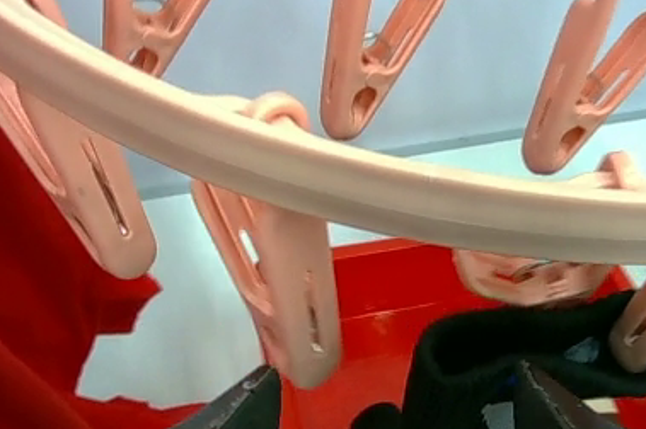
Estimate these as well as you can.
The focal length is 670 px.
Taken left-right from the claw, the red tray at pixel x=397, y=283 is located 0.2 cm right.
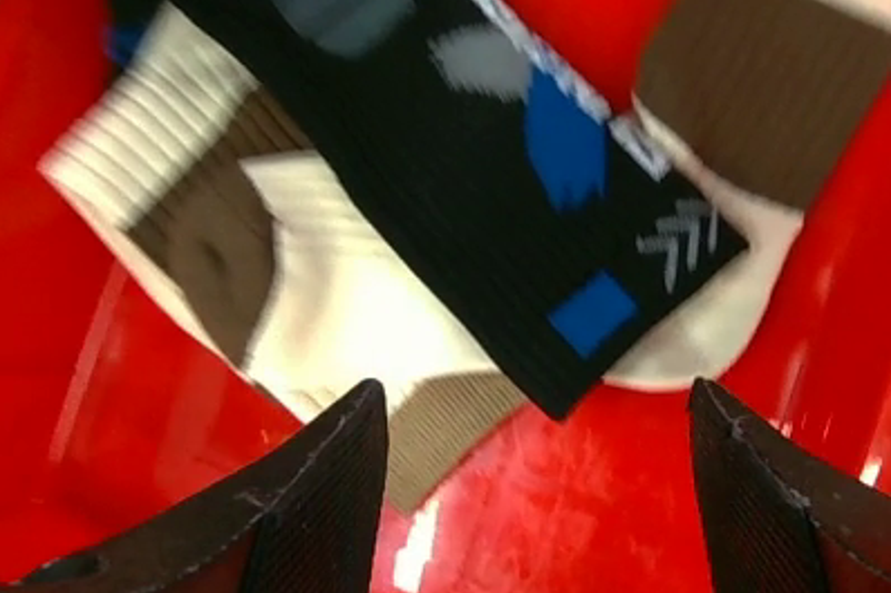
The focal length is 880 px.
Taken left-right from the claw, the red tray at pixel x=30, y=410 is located 18.2 cm left.
